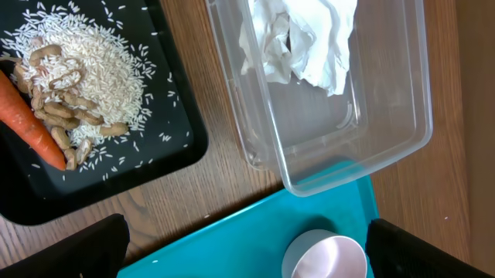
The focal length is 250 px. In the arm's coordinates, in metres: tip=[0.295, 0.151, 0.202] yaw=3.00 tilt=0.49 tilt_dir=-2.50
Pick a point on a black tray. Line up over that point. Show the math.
Black tray: at (40, 197)
Spot straight below the gripper: (183, 148)
Gap right in the picture ≈ -0.141 m
Gap up in the picture ≈ -0.043 m
Picture right, in the arm's axes = (cos(yaw), sin(yaw)) = (cos(3.00), sin(3.00)) = (-0.990, 0.141)
Picture up, in the arm's axes = (-sin(yaw), cos(yaw)) = (-0.141, -0.990)
Move = gap right · picture right + gap up · picture up = -0.141 · (-0.990, 0.141) + (-0.043) · (-0.141, -0.990) = (0.146, 0.023) m
Goal = tip + move = (0.295, 0.151) + (0.146, 0.023) = (0.441, 0.174) m
Length of the move = √(0.146² + 0.023²) = 0.148 m
Lined up to begin with (within 0.02 m)? 0.148 ≥ 0.02, so no
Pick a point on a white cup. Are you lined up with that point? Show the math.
White cup: at (326, 255)
Spot straight below the gripper: (183, 148)
Gap right in the picture ≈ 0.198 m
Gap up in the picture ≈ -0.168 m
Picture right, in the arm's axes = (cos(yaw), sin(yaw)) = (cos(3.00), sin(3.00)) = (-0.990, 0.141)
Picture up, in the arm's axes = (-sin(yaw), cos(yaw)) = (-0.141, -0.990)
Move = gap right · picture right + gap up · picture up = 0.198 · (-0.990, 0.141) + (-0.168) · (-0.141, -0.990) = (-0.172, 0.194) m
Goal = tip + move = (0.295, 0.151) + (-0.172, 0.194) = (0.123, 0.345) m
Length of the move = √((-0.172)² + 0.194²) = 0.259 m
Lined up (within 0.02 m)? 0.259 ≥ 0.02, so no
